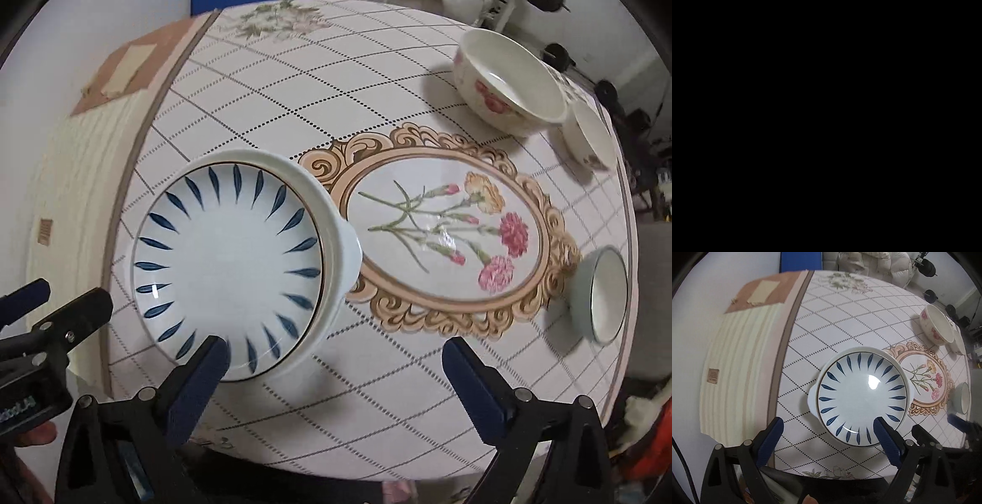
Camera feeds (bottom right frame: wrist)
sensor-to-point (827, 461) distance	230 mm
distance point (767, 295) to point (775, 313)	116 mm
the tablecloth at (745, 348) range from camera	264 mm
estimated 3D distance, the tablecloth at (745, 348) to the white eared dish at (811, 393)	239 mm
the white eared dish at (811, 393) or point (877, 339) in front	The white eared dish at (811, 393)
point (849, 316) camera depth	275 mm
camera-to-point (762, 423) distance	241 mm
